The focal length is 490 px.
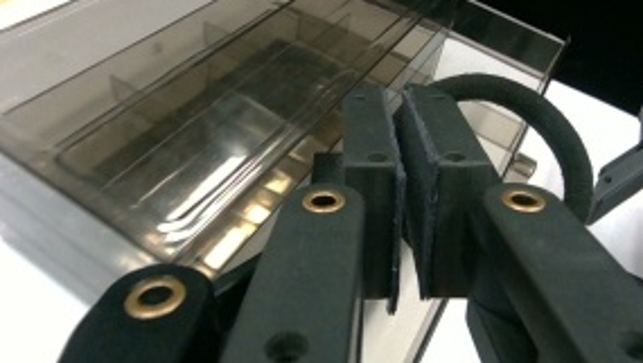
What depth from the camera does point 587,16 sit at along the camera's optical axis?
29.50 inches

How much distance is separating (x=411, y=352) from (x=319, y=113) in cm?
10.0

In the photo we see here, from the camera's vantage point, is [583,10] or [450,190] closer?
[450,190]

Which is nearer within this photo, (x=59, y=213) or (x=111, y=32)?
(x=59, y=213)

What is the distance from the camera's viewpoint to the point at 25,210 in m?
0.20

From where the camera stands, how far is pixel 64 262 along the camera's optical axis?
21.3 centimetres

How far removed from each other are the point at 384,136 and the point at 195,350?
0.05 meters

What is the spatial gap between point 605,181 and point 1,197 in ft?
0.79

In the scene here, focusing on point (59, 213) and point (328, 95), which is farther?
point (328, 95)

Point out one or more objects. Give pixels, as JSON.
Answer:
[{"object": "ring", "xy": [547, 120]}, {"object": "box", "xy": [163, 104]}]

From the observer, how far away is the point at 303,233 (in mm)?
68

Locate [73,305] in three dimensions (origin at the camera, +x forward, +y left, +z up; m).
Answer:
(0.243, 0.116, -0.058)

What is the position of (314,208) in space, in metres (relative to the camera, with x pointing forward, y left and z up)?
(0.073, 0.001, -0.004)

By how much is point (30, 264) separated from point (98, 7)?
130 millimetres

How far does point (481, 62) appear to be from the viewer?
0.975 ft

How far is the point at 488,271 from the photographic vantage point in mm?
75

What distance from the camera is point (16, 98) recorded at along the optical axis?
22.8cm

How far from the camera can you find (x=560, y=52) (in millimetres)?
261
